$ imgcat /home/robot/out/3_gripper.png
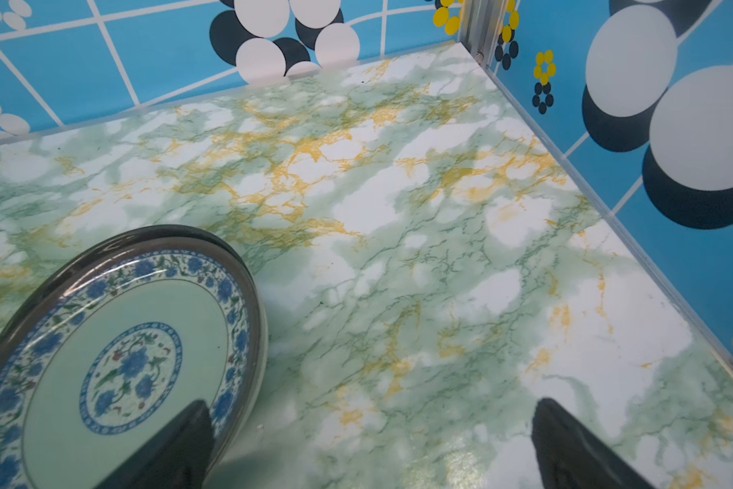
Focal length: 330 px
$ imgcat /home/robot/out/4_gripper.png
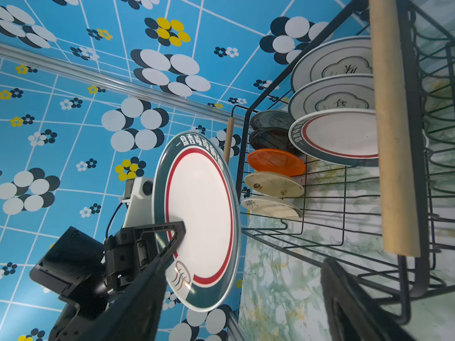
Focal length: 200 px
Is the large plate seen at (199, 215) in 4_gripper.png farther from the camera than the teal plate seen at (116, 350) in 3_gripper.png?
yes
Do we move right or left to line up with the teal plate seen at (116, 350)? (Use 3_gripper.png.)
left
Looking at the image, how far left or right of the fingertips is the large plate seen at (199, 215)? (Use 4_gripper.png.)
left by 4.9 cm
